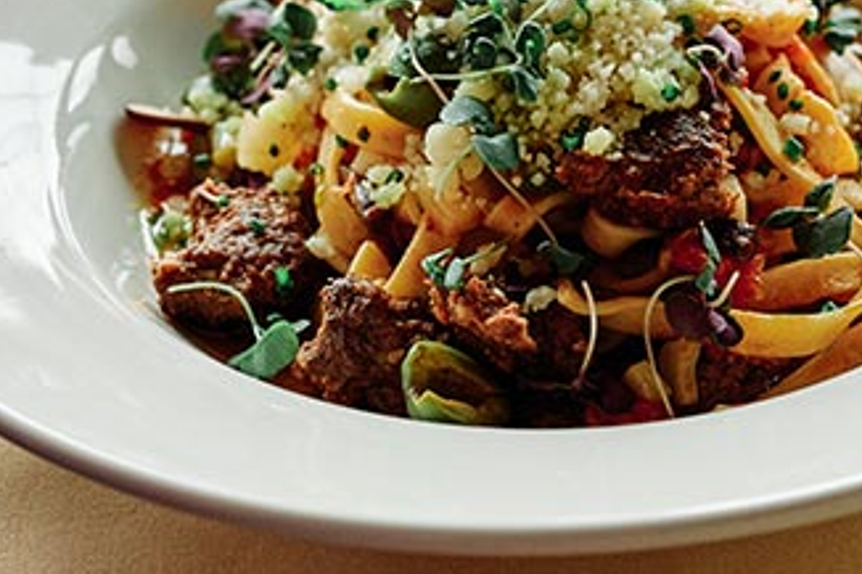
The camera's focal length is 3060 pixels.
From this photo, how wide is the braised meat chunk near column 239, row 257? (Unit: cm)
Probably around 3.3 cm.
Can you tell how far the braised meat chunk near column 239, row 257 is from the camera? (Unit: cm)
That's 58.3 cm.
